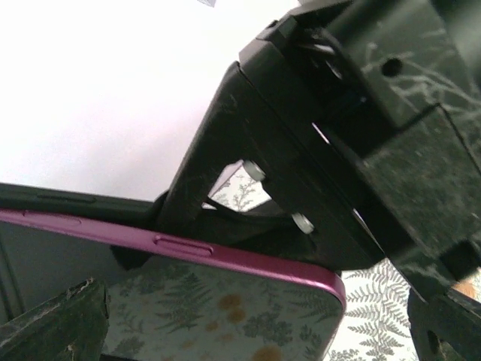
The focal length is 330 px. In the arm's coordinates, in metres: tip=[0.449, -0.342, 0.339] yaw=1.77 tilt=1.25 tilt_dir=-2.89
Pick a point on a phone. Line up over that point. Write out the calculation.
Phone: pixel (217, 302)
Going straight down, the gripper lands at: (257, 297)
Error right in the image ≈ -0.013 m
Error up in the image ≈ 0.001 m
Image right, in the arm's axes = (cos(yaw), sin(yaw)) = (cos(1.77), sin(1.77)) = (-0.198, 0.980)
Image up, in the arm's axes = (-sin(yaw), cos(yaw)) = (-0.980, -0.198)
Move = error right · image right + error up · image up = -0.013 · (-0.198, 0.980) + 0.001 · (-0.980, -0.198) = (0.002, -0.013) m
Goal = tip + move = (0.449, -0.342) + (0.002, -0.013) = (0.451, -0.355) m
Distance to move = √(0.002² + (-0.013)²) = 0.013 m
Lined up before the move (within 0.02 m)? 0.013 < 0.02, so yes
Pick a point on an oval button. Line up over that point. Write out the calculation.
Oval button: pixel (192, 250)
Going straight down, the gripper lands at: (257, 297)
Error right in the image ≈ -0.016 m
Error up in the image ≈ 0.008 m
Image right, in the arm's axes = (cos(yaw), sin(yaw)) = (cos(1.77), sin(1.77)) = (-0.198, 0.980)
Image up, in the arm's axes = (-sin(yaw), cos(yaw)) = (-0.980, -0.198)
Move = error right · image right + error up · image up = -0.016 · (-0.198, 0.980) + 0.008 · (-0.980, -0.198) = (-0.005, -0.017) m
Goal = tip + move = (0.449, -0.342) + (-0.005, -0.017) = (0.444, -0.359) m
Distance to move = √((-0.005)² + (-0.017)²) = 0.018 m
Lined up before the move (within 0.02 m)? 0.018 < 0.02, so yes
